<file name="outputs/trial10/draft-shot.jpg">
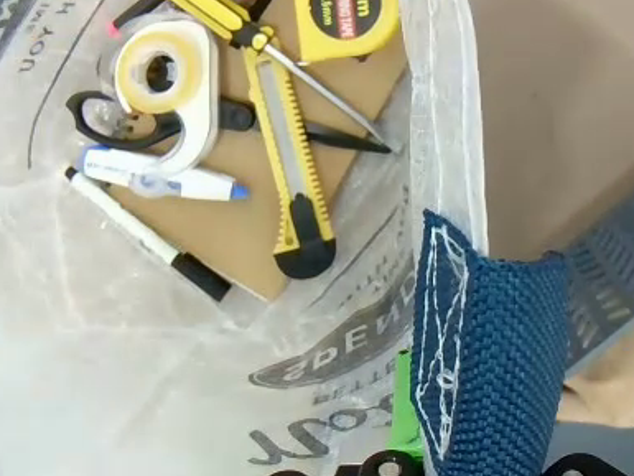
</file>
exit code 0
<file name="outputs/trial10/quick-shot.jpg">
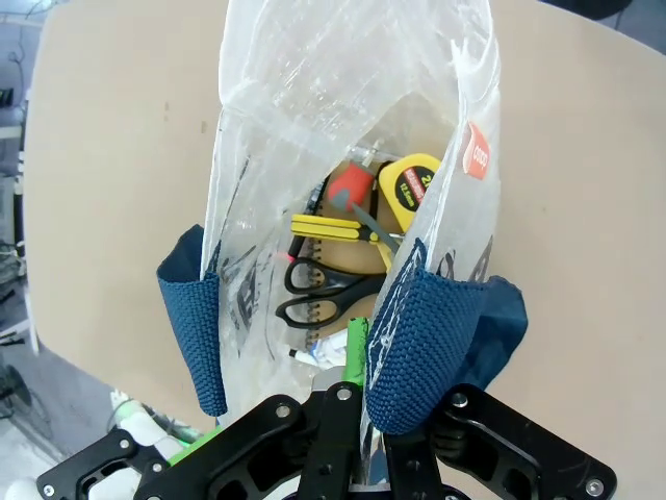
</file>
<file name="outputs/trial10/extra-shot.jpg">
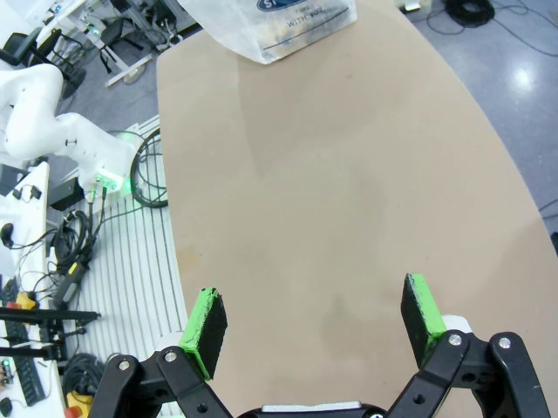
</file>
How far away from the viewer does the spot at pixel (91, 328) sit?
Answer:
70.6 cm
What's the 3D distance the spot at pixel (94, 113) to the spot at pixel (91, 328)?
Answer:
104.8 cm
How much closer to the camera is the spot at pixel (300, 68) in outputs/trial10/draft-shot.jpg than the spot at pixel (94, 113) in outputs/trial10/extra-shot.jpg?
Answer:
92.3 cm
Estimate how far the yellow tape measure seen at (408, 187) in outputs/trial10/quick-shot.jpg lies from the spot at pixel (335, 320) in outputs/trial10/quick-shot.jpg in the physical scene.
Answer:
15.2 cm
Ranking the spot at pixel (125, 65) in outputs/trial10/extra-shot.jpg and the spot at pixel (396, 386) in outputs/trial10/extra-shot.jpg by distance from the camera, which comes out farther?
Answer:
the spot at pixel (125, 65) in outputs/trial10/extra-shot.jpg
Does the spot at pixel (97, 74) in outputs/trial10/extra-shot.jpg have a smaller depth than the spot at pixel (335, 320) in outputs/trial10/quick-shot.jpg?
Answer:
no
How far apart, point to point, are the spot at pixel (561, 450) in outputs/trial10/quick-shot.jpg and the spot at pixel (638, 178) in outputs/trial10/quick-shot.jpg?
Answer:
37.1 cm
